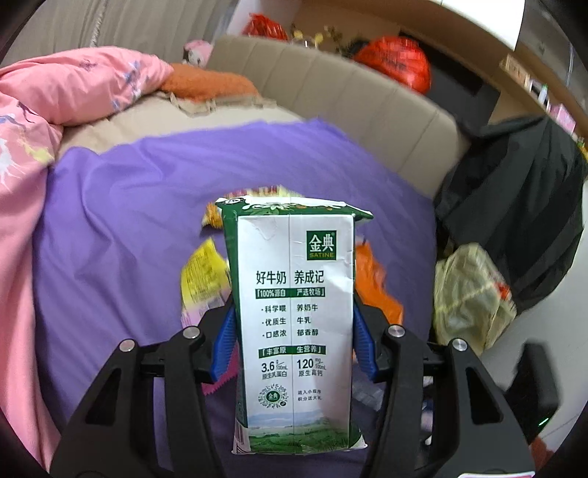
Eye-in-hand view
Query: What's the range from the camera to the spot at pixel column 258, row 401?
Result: The camera is separated from the spot at pixel column 258, row 401 by 3.3 inches.
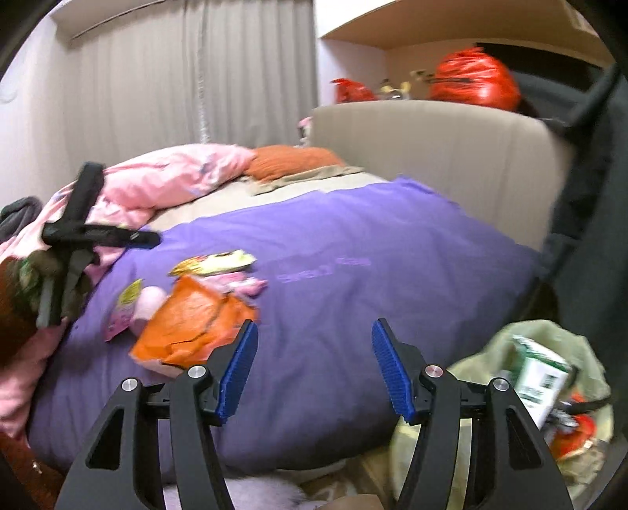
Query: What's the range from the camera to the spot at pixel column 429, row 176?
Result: The camera is separated from the spot at pixel column 429, row 176 by 27.8 inches.
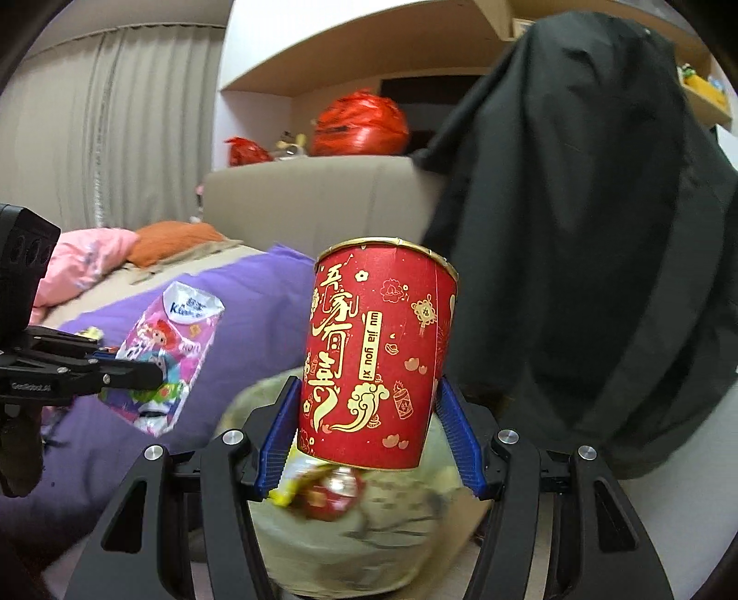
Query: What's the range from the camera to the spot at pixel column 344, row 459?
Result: The camera is separated from the spot at pixel column 344, row 459 by 3.5 inches.
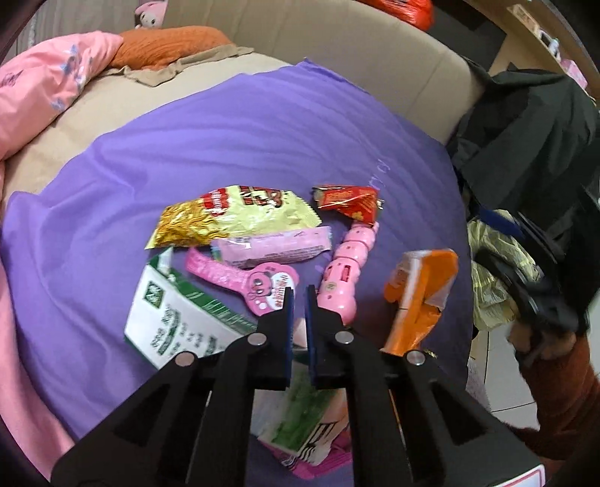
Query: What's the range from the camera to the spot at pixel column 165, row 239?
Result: The camera is separated from the spot at pixel column 165, row 239 by 6.5 inches.
